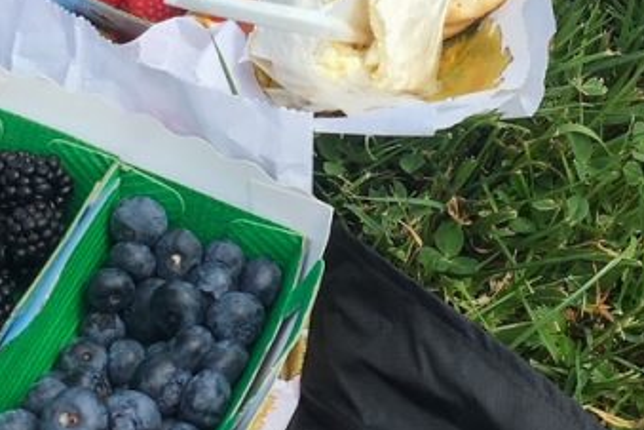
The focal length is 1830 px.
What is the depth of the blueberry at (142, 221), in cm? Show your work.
Opposite edges: (108, 224), (170, 224)
Actual span ≈ 2.0 cm
Span in the image = 170 - 108 = 62 px
Depth = focal length × actual span / span in the image = 1830 × 2.0 / 62 = 59.0 cm
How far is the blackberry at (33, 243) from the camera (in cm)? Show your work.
Opposite edges: (51, 203), (11, 272)
Actual span ≈ 2.6 cm
Span in the image = √((51 - 11)² + (272 - 203)²) = 80 px
Depth = focal length × actual span / span in the image = 1830 × 2.6 / 80 = 59.5 cm
